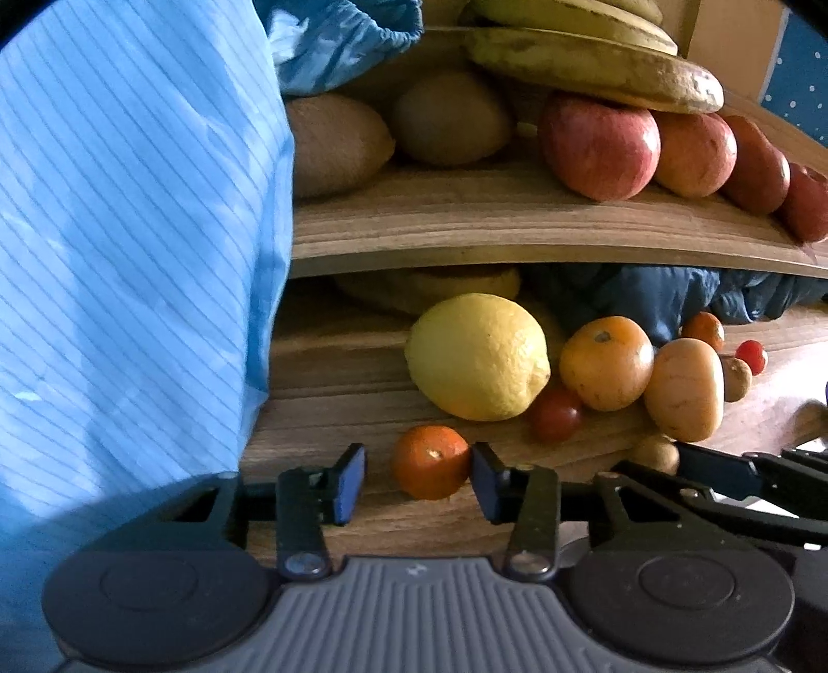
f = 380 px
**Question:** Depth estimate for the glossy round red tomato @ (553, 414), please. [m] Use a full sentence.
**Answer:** From where the picture was taken, the glossy round red tomato @ (553, 414) is about 0.157 meters away.

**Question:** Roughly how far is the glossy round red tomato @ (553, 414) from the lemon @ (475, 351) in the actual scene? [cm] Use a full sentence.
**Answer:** Taking depth into account, the glossy round red tomato @ (553, 414) and the lemon @ (475, 351) are 5.0 centimeters apart.

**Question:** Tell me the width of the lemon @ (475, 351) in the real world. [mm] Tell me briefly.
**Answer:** The lemon @ (475, 351) is roughly 55 millimeters across.

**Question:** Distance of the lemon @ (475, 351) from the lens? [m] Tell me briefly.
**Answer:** The lemon @ (475, 351) is at a depth of 0.138 meters.

